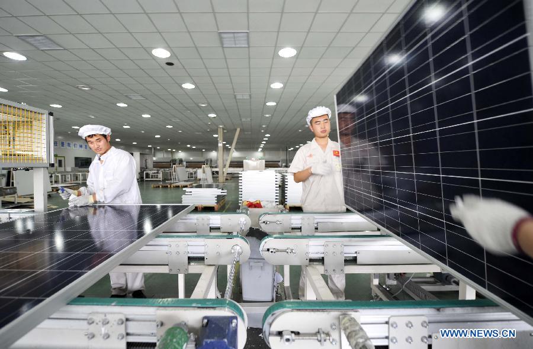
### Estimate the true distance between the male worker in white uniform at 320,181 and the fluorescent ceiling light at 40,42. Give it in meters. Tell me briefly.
Straight line: 4.89 m.

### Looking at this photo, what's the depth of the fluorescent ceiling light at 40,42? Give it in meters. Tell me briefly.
Maybe 4.62 m.

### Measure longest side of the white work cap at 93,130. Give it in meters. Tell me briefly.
About 0.34 m, I think.

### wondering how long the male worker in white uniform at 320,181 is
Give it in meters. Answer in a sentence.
I make the male worker in white uniform at 320,181 about 1.81 m.

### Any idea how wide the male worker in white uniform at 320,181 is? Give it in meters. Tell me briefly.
0.43 m, roughly.

